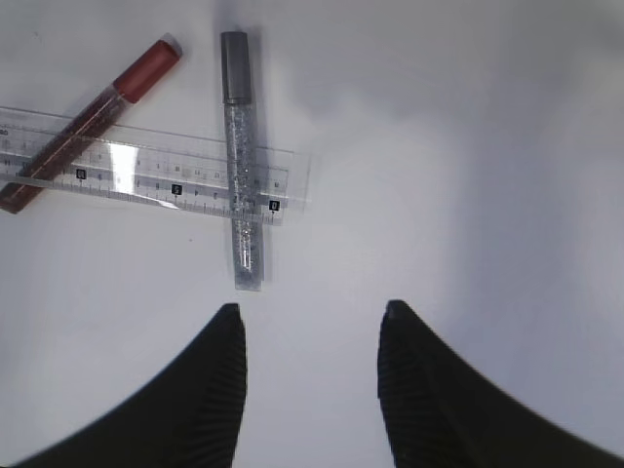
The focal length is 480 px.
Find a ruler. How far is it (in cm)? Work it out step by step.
Location: (172, 171)
Edges: (145, 204), (155, 132)
Size in the image = √((155 - 145)² + (204 - 132)²) = 73 px
Actual size ≈ 3.8 cm
Depth = focal length × actual size / size in the image = 480 × 3.8 / 73 = 25.0 cm
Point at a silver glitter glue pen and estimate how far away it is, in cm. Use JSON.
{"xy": [235, 48], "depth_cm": 22.3}
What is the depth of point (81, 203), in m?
0.265
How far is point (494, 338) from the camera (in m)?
0.254
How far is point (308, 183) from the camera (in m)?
0.246
